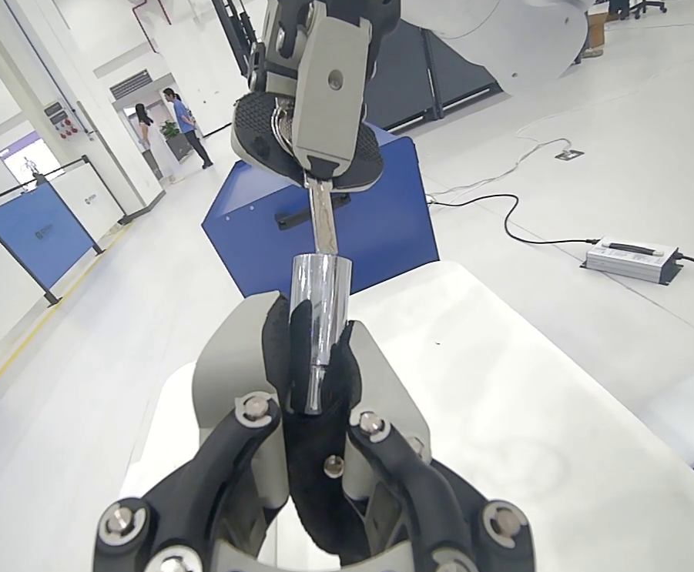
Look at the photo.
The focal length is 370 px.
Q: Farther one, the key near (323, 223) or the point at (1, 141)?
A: the point at (1, 141)
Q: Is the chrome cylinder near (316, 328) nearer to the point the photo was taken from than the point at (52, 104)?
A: yes
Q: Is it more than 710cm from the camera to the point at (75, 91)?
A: no
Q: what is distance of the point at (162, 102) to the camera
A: ~6.424m
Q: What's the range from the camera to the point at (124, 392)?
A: ~1.791m
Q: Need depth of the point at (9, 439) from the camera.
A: ~1.761m
